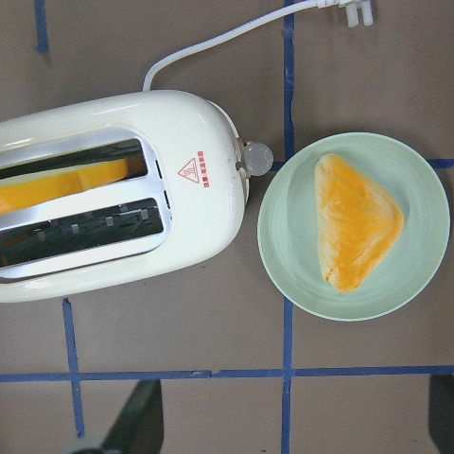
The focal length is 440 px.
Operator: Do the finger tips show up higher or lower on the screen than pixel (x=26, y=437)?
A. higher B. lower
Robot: A.
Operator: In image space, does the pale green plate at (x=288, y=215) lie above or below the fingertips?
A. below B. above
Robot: B.
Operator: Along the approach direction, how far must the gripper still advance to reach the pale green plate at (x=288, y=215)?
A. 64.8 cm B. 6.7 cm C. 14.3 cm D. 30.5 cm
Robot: D.
